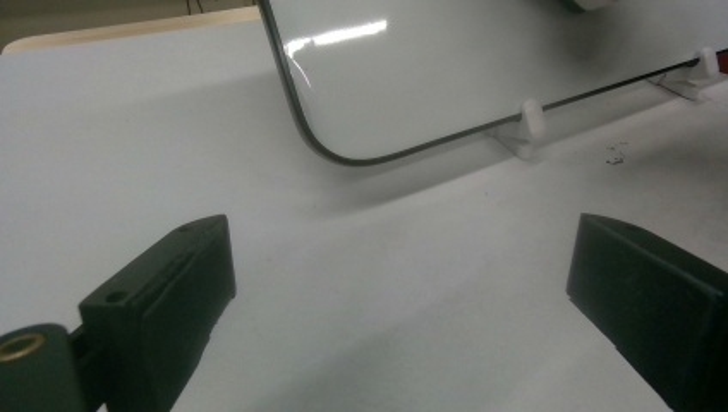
(1) distance camera the surface at column 217, row 57
Solution: 308 mm.
(2) distance camera the surface at column 462, row 69
Solution: 196 mm.
(3) distance camera the surface at column 644, row 323
Solution: 75 mm.
(4) distance camera the surface at column 151, row 170
Solution: 218 mm.
(5) distance camera the surface at column 682, row 275
Solution: 67 mm.
(6) distance camera the surface at column 709, row 122
Solution: 261 mm.
(7) Checking: how far is the surface at column 244, row 40 from my camera right now?
Solution: 329 mm.
(8) How far apart, point to point, are the surface at column 151, row 170 and the surface at column 709, row 122?
Solution: 373 mm.
